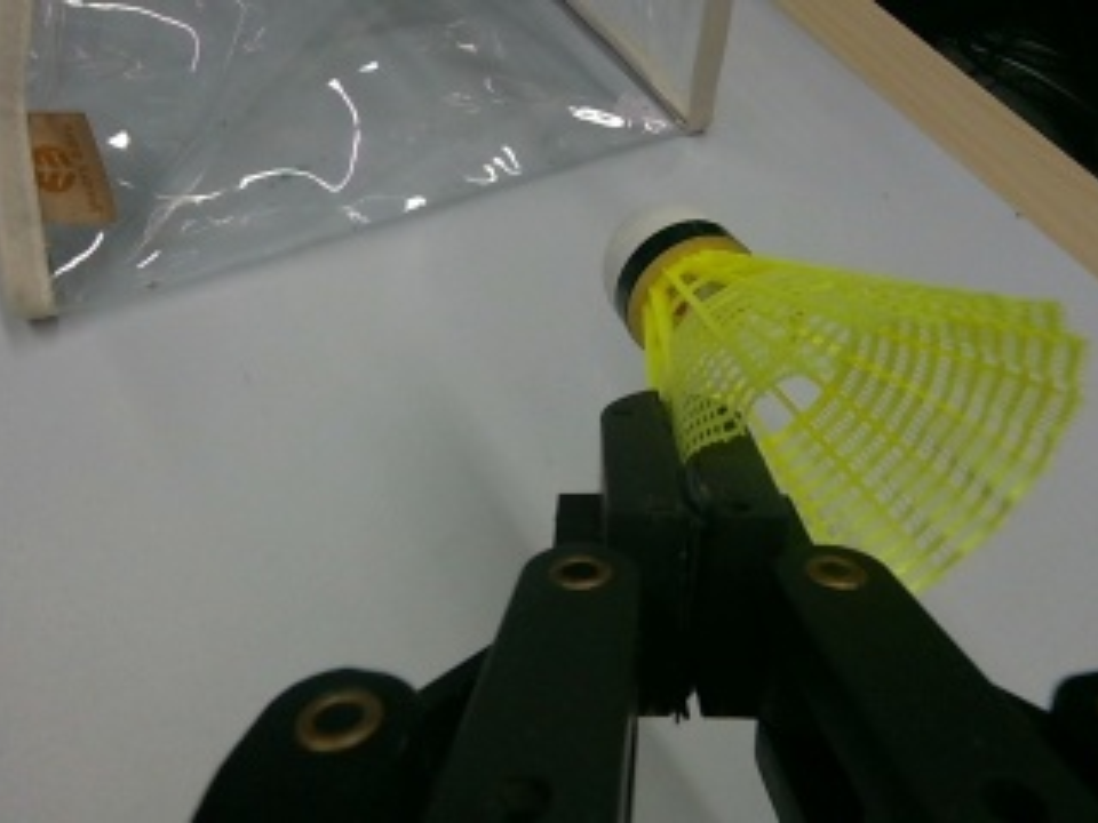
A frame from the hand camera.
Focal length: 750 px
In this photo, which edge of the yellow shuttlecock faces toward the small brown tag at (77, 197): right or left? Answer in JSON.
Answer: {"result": "left"}
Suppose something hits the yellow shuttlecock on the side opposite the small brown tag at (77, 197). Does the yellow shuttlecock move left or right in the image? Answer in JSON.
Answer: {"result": "left"}
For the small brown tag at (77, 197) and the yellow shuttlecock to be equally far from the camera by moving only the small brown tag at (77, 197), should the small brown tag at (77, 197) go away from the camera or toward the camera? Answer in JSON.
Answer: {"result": "toward the camera"}
